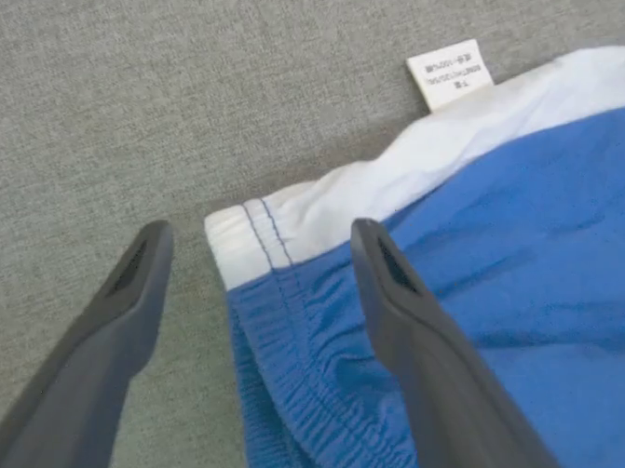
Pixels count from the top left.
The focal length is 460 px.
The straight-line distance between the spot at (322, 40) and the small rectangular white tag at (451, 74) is 4 centimetres.
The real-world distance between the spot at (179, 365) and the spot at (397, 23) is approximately 13 centimetres.
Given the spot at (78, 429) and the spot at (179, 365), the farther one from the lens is the spot at (179, 365).
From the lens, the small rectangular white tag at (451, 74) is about 15 centimetres away.
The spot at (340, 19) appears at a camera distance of 15 centimetres.
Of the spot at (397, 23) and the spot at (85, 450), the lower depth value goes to the spot at (85, 450).
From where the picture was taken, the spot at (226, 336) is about 15 centimetres away.
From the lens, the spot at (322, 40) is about 14 centimetres away.
